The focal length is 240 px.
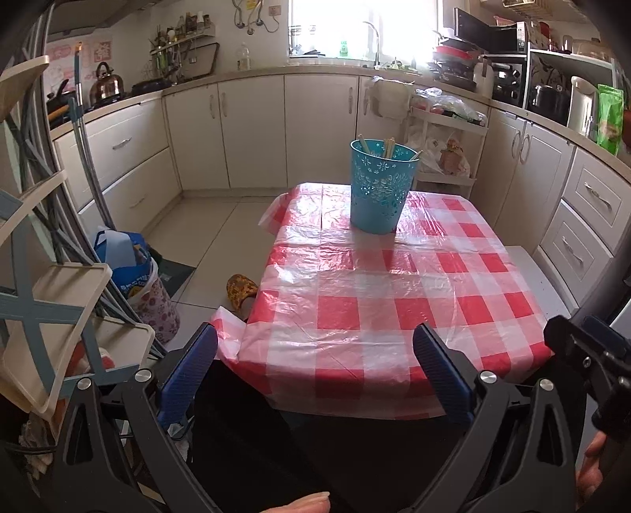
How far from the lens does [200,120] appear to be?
111.4cm

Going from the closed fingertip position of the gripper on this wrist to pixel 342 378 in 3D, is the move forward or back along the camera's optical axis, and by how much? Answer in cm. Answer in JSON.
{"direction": "forward", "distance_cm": 11.7}

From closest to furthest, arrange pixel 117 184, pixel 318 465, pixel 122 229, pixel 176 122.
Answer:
pixel 318 465
pixel 117 184
pixel 122 229
pixel 176 122

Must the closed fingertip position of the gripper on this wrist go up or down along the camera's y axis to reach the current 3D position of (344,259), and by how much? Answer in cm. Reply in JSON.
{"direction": "up", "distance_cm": 2.9}

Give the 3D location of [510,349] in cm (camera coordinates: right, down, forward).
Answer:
(28.8, 13.6, 24.9)

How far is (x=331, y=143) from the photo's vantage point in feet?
3.894

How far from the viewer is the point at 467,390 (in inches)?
2.40

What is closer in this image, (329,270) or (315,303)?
(315,303)

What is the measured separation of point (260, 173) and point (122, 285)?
40.32 inches

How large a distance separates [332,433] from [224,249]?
2.920ft

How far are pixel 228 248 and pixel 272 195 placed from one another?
1.616 feet

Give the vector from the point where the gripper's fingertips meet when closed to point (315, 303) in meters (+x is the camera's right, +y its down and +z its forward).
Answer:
(0.002, 0.030, 0.199)

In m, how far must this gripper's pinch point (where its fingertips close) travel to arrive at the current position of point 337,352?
0.164

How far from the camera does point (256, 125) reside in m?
1.141

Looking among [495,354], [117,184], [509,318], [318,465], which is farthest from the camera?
[117,184]

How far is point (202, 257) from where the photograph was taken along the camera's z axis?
1049mm

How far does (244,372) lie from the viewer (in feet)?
0.852

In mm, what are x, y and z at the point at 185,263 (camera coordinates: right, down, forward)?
(-593, 31, 1013)

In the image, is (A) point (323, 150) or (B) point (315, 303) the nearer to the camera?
(B) point (315, 303)

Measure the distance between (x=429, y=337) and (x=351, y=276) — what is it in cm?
27.9

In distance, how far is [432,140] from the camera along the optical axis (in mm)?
889

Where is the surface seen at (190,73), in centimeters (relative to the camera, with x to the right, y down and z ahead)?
(-86.9, -129.3, 118.0)

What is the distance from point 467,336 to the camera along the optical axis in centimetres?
28.0

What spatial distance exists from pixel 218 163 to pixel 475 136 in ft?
4.777

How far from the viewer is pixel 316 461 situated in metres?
0.466

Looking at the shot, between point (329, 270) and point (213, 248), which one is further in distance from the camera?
point (213, 248)

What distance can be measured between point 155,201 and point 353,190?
1254mm
